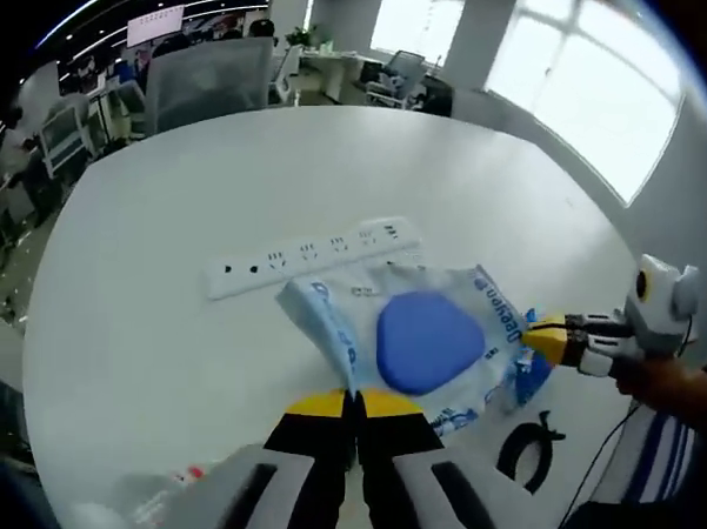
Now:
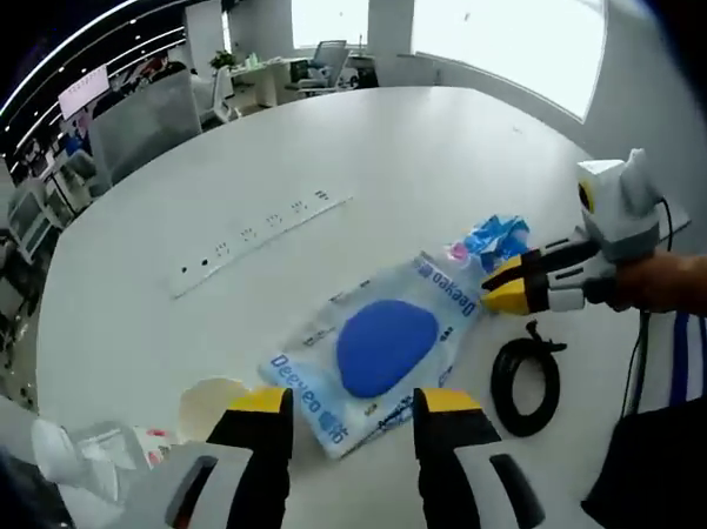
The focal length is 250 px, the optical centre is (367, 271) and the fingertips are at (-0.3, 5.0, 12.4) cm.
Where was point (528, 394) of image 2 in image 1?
[525, 470]
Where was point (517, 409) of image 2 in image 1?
[514, 478]
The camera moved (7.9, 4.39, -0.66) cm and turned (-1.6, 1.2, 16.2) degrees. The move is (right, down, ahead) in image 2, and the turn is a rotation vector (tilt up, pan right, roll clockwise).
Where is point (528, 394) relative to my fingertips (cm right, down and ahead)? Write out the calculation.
Same point in image 1: (525, 470)
Lens distortion: too large to triangulate
Estimated depth ≈ 20.3 cm
Right of the camera ≈ 17.3 cm
Down from the camera ≈ 13.2 cm
Offset = (right, down, depth) − fingertips = (17.3, 13.2, 20.3) − (-0.3, 5.0, 12.4) = (17.6, 8.2, 7.9) cm
Would closing now pinch that exact spot? no
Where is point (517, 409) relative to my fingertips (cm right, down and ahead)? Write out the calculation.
Same point in image 1: (514, 478)
Lens distortion: too large to triangulate
Estimated depth ≈ 19.5 cm
Right of the camera ≈ 15.5 cm
Down from the camera ≈ 14.3 cm
Offset = (right, down, depth) − fingertips = (15.5, 14.3, 19.5) − (-0.3, 5.0, 12.4) = (15.8, 9.3, 7.1) cm
Would closing now pinch that exact spot? no
